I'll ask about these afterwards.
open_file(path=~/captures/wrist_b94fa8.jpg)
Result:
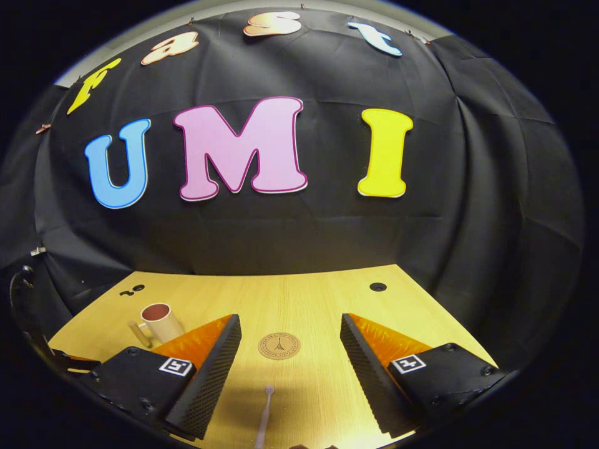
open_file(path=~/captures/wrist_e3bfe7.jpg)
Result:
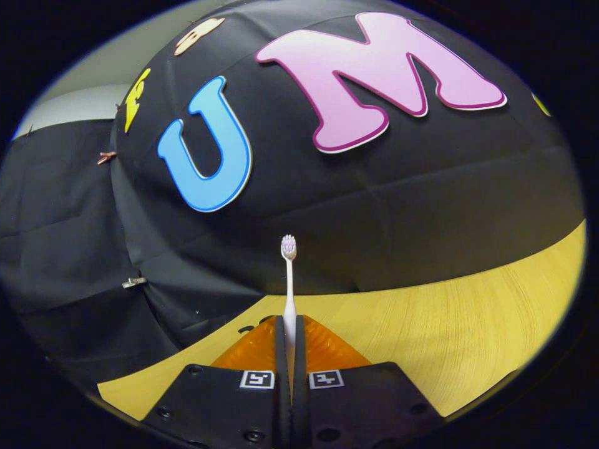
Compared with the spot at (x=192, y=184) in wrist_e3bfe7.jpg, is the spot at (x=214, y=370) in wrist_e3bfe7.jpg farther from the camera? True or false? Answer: False
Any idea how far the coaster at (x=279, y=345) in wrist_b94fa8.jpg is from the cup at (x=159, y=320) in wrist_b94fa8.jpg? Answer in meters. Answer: 0.258 metres
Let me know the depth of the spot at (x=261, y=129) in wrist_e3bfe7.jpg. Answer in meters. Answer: 0.328 metres
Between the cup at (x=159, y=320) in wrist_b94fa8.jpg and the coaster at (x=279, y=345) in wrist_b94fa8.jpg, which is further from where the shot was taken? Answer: The coaster
